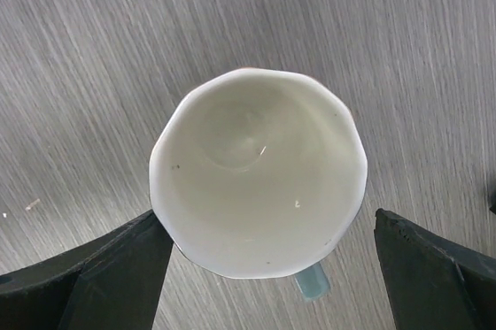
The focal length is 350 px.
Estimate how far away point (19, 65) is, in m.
0.197
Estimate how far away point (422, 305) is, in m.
0.103
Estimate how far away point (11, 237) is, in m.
0.223
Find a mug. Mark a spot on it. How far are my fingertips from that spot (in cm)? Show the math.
Where the fingertips would meet: at (272, 221), depth ≈ 14.9 cm
Mug: at (257, 172), depth ≈ 20.4 cm
Forward = object depth - fingertip depth = 20.4 - 14.9 = 5.5 cm
Right of the fingertips ≈ -1.0 cm
Down from the fingertips ≈ -2.2 cm
Total distance = √(forward² + right² + down²) = √(5.5² + (-1.0)² + (-2.2)²) = 6.0 cm
